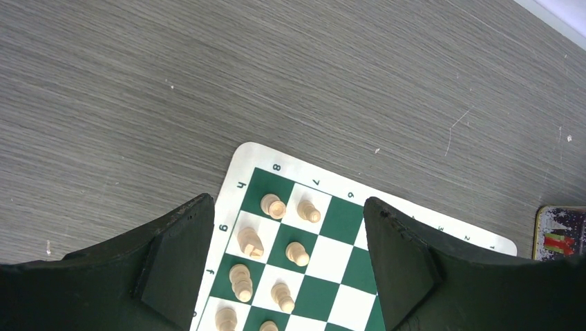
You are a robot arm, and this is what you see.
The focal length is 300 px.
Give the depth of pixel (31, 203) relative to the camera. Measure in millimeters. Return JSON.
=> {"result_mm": 204}
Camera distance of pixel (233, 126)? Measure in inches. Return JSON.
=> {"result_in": 9.5}
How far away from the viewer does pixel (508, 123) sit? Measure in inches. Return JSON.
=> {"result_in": 12.8}
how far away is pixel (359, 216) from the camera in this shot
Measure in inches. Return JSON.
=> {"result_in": 10.9}
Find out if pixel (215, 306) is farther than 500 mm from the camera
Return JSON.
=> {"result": false}
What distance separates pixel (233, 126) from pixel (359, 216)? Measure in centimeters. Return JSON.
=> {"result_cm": 14.0}
